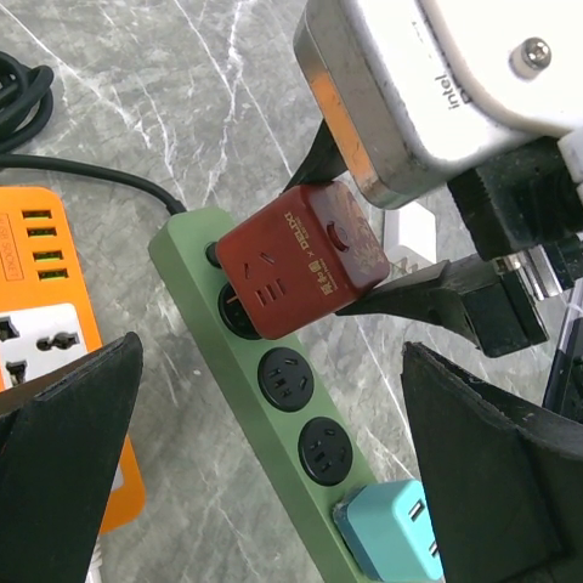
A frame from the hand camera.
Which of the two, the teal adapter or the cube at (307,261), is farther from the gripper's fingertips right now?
the teal adapter
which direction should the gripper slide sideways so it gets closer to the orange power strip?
left
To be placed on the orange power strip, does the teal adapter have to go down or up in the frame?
up
